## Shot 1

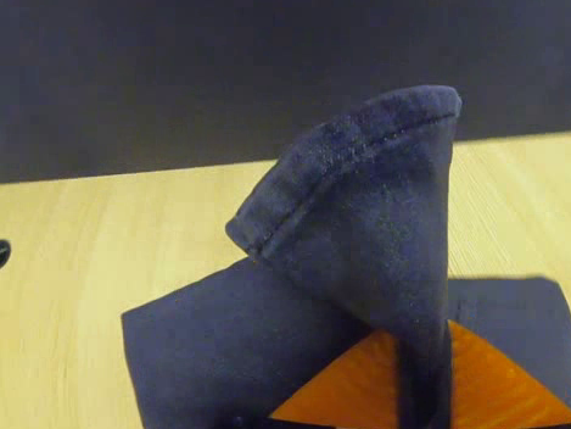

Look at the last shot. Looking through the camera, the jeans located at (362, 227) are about 11.4 centimeters away.
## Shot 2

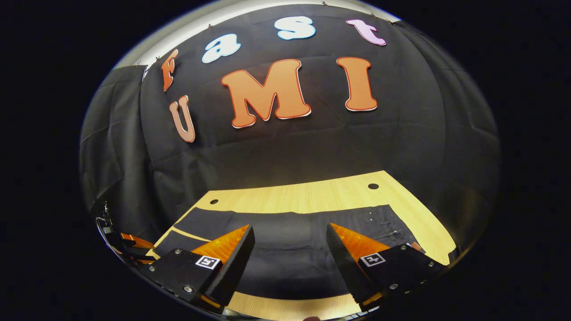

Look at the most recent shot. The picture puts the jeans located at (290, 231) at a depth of 43.7 centimeters.
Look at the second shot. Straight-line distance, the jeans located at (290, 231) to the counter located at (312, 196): 25.4 centimeters.
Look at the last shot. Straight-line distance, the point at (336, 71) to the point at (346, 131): 33.8 centimeters.
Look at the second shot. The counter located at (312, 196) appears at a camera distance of 64.7 centimeters.
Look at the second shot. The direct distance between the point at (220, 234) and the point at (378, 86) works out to 103.7 centimeters.
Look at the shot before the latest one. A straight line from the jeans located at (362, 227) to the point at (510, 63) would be 36.6 centimeters long.
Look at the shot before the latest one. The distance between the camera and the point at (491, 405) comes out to 8.0 centimeters.
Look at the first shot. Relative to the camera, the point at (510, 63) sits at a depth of 34.1 centimeters.
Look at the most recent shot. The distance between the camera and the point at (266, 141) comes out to 68.5 centimeters.
